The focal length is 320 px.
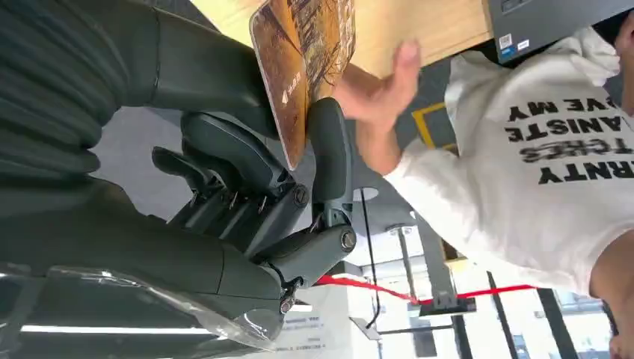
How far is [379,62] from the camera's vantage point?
0.51 m

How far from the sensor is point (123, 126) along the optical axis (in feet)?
5.86

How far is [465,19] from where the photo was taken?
1.464ft

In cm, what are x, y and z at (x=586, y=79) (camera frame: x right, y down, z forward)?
(49.0, -18.7, 58.4)

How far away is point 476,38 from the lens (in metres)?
0.48

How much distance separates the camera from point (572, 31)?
47.0 cm

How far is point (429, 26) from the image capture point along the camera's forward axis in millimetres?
451

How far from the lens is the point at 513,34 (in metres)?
0.46

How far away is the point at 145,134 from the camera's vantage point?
1868 mm

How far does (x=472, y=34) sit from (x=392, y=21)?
127 mm

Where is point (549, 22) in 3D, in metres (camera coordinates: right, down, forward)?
(0.324, -0.224, 0.449)

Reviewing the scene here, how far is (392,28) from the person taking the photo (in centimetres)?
45.1

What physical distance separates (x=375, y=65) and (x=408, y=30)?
7.2 cm

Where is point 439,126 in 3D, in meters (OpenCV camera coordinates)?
(0.782, -0.361, 2.082)
